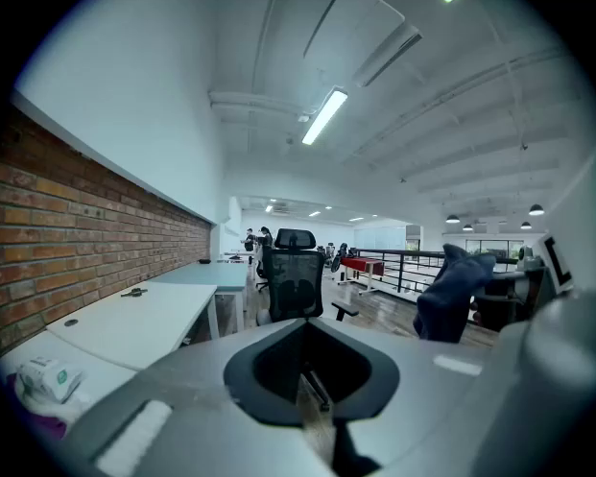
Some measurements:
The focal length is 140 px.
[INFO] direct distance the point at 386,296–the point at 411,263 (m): 0.9
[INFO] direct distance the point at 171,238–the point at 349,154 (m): 3.9
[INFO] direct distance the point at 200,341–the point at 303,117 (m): 2.9
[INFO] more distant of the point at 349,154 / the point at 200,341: point at 349,154
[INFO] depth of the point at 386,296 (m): 2.7
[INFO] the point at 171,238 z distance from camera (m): 1.2
